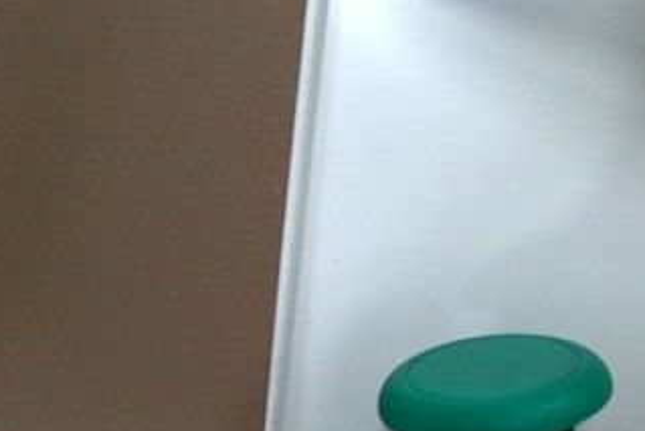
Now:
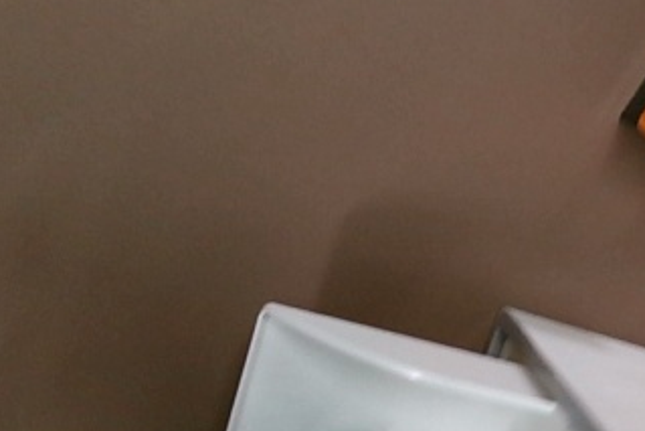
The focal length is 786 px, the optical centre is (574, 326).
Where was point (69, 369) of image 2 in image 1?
[42, 303]
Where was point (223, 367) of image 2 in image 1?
hidden
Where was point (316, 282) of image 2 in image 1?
hidden
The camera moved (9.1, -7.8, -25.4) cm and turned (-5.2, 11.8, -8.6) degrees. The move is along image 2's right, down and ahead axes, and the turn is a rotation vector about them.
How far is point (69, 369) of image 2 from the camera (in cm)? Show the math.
Match in image 1: (42, 303)
Lens distortion: too large to triangulate
Depth ≈ 44.7 cm
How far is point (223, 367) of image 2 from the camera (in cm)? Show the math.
Match in image 1: hidden, so can't triangulate
Depth ≈ 47.2 cm
